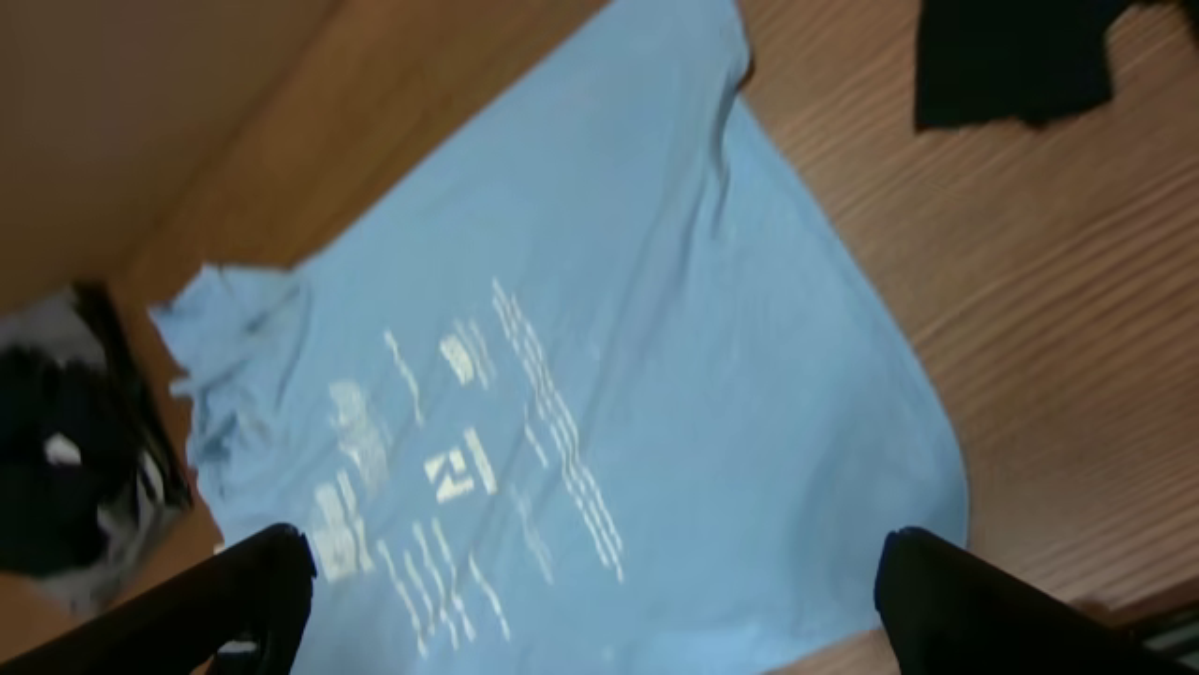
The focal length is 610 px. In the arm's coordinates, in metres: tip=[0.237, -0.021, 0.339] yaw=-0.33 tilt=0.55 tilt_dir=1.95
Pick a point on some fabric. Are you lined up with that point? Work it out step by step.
Fabric: at (572, 400)
Spot straight below the gripper: (784, 376)
Error right in the picture ~ -0.161 m
Error up in the picture ~ -0.026 m
Picture right, in the arm's axes = (cos(yaw), sin(yaw)) = (cos(-0.33), sin(-0.33)) = (0.946, -0.324)
Picture up, in the arm's axes = (-sin(yaw), cos(yaw)) = (0.324, 0.946)
Move = error right * picture right + error up * picture up = -0.161 * (0.946, -0.324) + (-0.026) * (0.324, 0.946) = (-0.161, 0.028) m
Goal = tip + move = (0.237, -0.021) + (-0.161, 0.028) = (0.076, 0.007) m
Length of the move = sqrt((-0.161)**2 + 0.028**2) = 0.163 m
Lined up (within 0.02 m)? 0.163 >= 0.02, so no
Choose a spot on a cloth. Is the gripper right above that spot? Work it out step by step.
Cloth: at (1008, 55)
Spot straight below the gripper: (784, 376)
Error right in the picture ~ 0.130 m
Error up in the picture ~ 0.202 m
Picture right, in the arm's axes = (cos(yaw), sin(yaw)) = (cos(-0.33), sin(-0.33)) = (0.946, -0.324)
Picture up, in the arm's axes = (-sin(yaw), cos(yaw)) = (0.324, 0.946)
Move = error right * picture right + error up * picture up = 0.130 * (0.946, -0.324) + 0.202 * (0.324, 0.946) = (0.188, 0.149) m
Goal = tip + move = (0.237, -0.021) + (0.188, 0.149) = (0.425, 0.128) m
Length of the move = sqrt(0.188**2 + 0.149**2) = 0.240 m
Lined up (within 0.02 m)? 0.240 >= 0.02, so no
